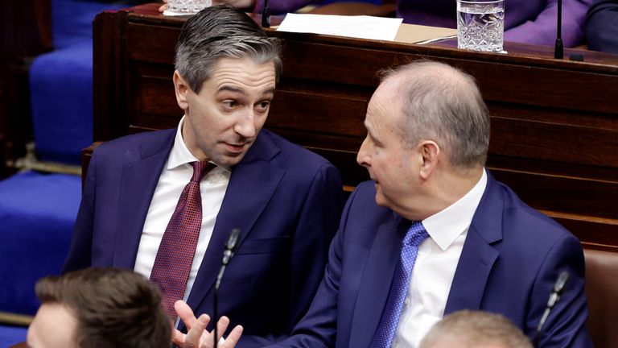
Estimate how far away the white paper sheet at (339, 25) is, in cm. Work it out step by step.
Opposite edges: (283, 20), (398, 30)
Physical span across the view ≈ 21.0 cm
Span in the image = √((398 - 283)² + (30 - 20)²) = 115 px
Focal length ≈ 4220 px
Depth = focal length × physical span / span in the image = 4220 × 21.0 / 115 = 770.6 cm
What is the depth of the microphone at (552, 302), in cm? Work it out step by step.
Opposite edges: (566, 271), (533, 344)
Physical span across the view ≈ 13.4 cm
Span in the image = √((566 - 533)² + (344 - 271)²) = 80 px
Depth = focal length × physical span / span in the image = 4220 × 13.4 / 80 = 706.9 cm
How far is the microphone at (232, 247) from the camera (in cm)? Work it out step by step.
Opposite edges: (237, 228), (224, 265)
Physical span across the view ≈ 6.5 cm
Span in the image = √((237 - 224)² + (265 - 228)²) = 39 px
Depth = focal length × physical span / span in the image = 4220 × 6.5 / 39 = 703.3 cm
